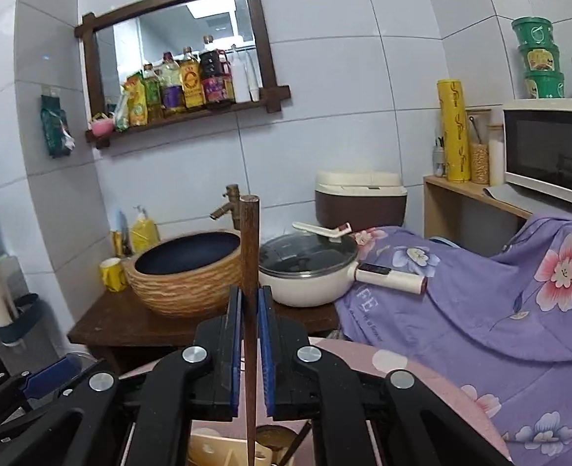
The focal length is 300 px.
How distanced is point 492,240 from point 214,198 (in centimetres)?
106.6

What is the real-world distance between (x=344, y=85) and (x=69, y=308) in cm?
121.1

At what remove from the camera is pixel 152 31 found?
87.9 cm

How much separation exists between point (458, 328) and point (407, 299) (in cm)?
14.9

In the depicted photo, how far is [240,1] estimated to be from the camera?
87.6cm

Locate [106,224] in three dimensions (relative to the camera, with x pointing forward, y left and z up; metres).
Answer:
(1.050, 0.709, 0.026)

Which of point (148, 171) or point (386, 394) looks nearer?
point (386, 394)

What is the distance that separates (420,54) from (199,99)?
2.887 feet

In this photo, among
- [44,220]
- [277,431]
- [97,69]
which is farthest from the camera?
[97,69]

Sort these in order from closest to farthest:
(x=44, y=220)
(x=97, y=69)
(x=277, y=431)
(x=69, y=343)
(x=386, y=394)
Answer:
(x=386, y=394) → (x=277, y=431) → (x=44, y=220) → (x=69, y=343) → (x=97, y=69)

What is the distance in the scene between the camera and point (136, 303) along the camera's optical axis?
877mm

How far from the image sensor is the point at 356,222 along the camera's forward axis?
2.925ft

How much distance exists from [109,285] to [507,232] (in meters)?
1.42

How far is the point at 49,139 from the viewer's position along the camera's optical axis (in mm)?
683

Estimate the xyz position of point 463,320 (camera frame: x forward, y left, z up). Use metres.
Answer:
(0.590, -0.412, -0.202)

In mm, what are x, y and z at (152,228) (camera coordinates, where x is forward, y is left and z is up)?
(1056, 498, 13)

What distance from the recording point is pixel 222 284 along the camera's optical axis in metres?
0.76

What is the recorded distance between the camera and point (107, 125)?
0.88 meters

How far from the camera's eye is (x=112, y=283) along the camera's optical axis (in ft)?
3.13

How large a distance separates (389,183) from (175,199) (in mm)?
757

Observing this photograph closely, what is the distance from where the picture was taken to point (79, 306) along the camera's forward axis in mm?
805

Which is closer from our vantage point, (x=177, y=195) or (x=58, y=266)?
(x=58, y=266)

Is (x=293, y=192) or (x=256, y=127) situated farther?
(x=293, y=192)
